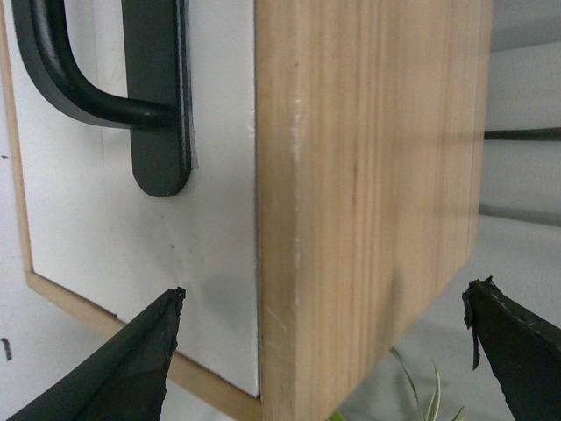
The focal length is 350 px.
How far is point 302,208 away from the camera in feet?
0.262

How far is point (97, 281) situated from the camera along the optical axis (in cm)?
14.9

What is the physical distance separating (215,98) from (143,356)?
0.064 meters

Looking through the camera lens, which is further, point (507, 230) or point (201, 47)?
point (507, 230)

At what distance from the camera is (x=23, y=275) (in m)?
0.215

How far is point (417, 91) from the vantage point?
137 mm

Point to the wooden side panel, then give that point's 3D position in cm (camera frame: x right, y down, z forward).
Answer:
(368, 175), at (2.7, -1.2, 10.6)

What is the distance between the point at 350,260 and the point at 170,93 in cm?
6.9

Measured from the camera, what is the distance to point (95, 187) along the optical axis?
137 millimetres

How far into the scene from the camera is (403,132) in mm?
128

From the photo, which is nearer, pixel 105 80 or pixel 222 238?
pixel 222 238

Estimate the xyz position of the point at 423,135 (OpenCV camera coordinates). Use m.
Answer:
(0.061, -0.034, 0.148)

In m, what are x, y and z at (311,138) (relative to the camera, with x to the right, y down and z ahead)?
(0.007, -0.018, 0.080)

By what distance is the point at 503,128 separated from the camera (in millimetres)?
295

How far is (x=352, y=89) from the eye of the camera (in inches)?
3.71

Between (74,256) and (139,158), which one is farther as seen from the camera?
(74,256)

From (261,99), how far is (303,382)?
69mm
